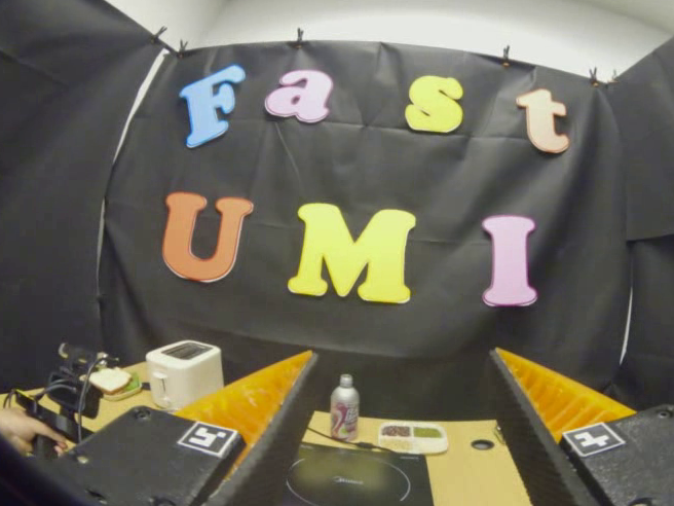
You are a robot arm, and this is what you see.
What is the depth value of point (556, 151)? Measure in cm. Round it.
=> about 91 cm
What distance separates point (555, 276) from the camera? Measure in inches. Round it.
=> about 34 in
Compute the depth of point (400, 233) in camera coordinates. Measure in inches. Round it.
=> about 39 in
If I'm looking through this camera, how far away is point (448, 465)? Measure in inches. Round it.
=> about 21 in
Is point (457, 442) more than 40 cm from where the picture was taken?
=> yes
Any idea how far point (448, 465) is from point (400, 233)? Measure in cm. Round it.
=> about 75 cm
